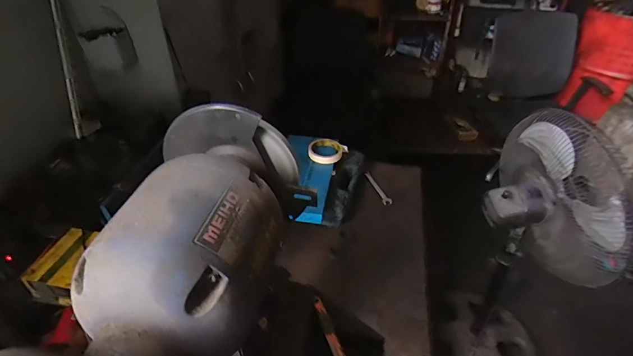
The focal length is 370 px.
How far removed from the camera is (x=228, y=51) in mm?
1497

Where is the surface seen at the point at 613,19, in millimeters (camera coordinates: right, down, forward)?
(1692, -903, 2092)

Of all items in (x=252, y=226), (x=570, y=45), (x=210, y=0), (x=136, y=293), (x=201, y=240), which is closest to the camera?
(x=136, y=293)

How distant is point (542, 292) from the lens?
183.6 centimetres

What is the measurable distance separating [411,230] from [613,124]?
5.889ft

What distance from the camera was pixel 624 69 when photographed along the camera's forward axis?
2238mm

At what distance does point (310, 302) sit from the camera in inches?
17.77

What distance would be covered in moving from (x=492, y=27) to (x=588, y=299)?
1.73 metres

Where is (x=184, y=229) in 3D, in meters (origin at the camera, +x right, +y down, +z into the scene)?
(-0.095, 0.037, 0.265)

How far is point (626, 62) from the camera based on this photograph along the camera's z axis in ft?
7.24

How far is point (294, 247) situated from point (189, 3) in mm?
938

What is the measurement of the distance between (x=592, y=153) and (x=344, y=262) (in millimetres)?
652

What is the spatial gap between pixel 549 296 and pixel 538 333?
0.726 ft

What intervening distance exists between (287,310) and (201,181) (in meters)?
0.20

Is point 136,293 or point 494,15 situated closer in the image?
point 136,293

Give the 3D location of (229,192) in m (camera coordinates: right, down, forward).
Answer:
(-0.072, 0.012, 0.307)

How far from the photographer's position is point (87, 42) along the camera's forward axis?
3.499 feet

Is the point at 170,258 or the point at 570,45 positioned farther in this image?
the point at 570,45

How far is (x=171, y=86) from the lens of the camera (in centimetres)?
116.6

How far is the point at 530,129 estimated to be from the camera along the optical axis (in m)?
1.08

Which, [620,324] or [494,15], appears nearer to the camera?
[620,324]

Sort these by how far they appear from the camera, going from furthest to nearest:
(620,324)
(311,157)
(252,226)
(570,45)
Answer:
(570,45) → (620,324) → (311,157) → (252,226)

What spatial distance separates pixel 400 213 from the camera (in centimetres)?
95.4
